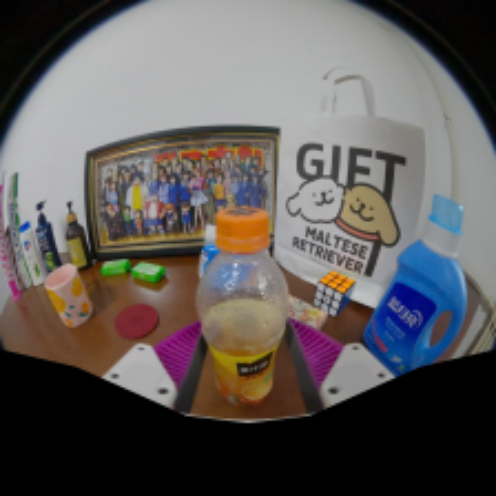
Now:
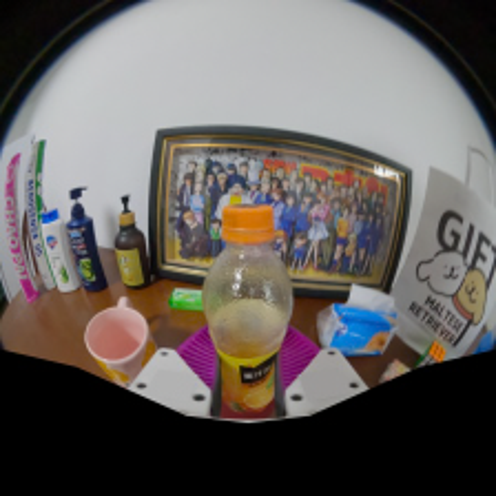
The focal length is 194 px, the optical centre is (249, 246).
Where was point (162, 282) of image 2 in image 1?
[100, 262]
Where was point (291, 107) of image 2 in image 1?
[175, 111]
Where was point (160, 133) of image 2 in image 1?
[88, 154]
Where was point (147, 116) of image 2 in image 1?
[82, 142]
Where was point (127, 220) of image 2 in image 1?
[71, 218]
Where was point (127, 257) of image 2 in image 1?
[73, 245]
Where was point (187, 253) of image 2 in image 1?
[112, 236]
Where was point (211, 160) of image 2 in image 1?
[120, 165]
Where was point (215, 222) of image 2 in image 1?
[126, 208]
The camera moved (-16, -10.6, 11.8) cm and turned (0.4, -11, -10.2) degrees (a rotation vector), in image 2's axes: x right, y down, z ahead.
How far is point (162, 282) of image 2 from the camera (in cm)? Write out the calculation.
Match in image 1: (100, 262)
Lens distortion: too large to triangulate
Depth: about 43.0 cm
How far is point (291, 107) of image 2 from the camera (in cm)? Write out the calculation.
Match in image 1: (175, 111)
Lens distortion: too large to triangulate
Depth: about 36.0 cm
